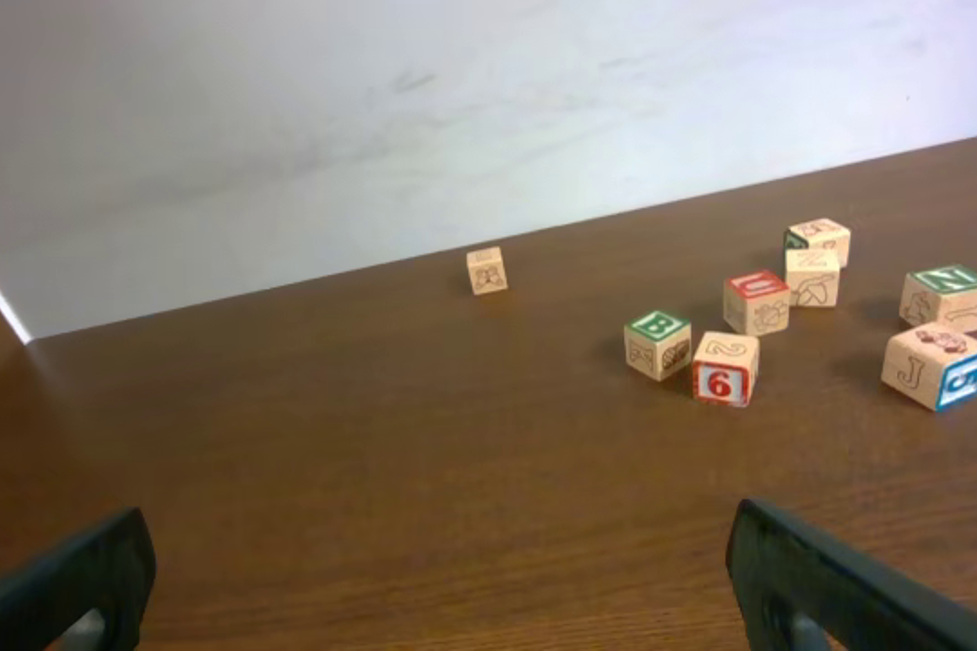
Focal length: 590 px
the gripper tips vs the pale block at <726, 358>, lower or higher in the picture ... lower
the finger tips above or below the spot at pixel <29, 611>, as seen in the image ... above
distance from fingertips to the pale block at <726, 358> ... 11.2 inches
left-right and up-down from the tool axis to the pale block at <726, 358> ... right: 6.3 inches, down: 3.5 inches
